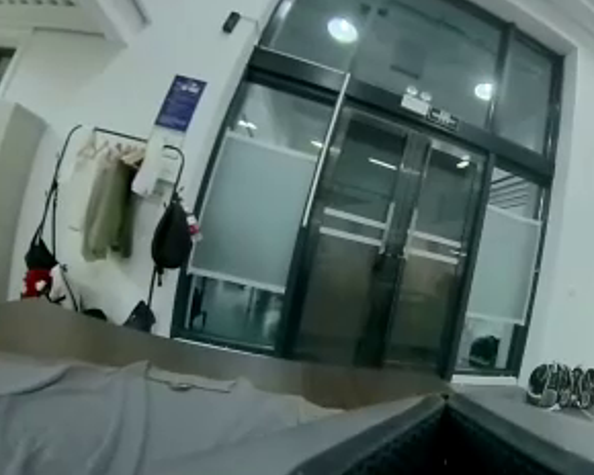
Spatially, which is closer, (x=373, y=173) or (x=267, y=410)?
(x=267, y=410)

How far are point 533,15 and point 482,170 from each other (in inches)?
85.02

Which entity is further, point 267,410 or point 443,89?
point 443,89

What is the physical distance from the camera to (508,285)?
8.669 ft

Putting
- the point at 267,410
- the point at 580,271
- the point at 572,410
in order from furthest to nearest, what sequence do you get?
the point at 580,271 → the point at 572,410 → the point at 267,410

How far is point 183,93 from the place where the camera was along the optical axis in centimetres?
251.5

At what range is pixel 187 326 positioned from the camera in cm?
284.0

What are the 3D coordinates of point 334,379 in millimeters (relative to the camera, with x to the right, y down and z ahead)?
(72, 340, 717)

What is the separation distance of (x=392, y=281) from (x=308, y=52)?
7.634 feet

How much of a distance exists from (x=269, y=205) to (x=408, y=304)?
1.513 meters

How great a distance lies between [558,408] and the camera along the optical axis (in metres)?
1.856

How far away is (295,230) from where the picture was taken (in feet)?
9.094

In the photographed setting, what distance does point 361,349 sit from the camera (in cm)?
270.4

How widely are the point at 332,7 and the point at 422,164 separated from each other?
1.932m

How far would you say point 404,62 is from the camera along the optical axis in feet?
9.224

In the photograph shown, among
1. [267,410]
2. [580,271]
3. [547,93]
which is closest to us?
[267,410]

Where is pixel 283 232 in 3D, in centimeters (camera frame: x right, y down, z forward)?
(-11.4, -4.3, 277.8)

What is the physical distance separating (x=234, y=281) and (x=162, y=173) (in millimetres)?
1021

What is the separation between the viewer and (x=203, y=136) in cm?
249.9

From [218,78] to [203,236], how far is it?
50.09 inches

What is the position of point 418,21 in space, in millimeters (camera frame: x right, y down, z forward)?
(1115, -2408, 2834)

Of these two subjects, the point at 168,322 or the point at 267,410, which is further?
the point at 168,322

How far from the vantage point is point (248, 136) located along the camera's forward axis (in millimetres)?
2823
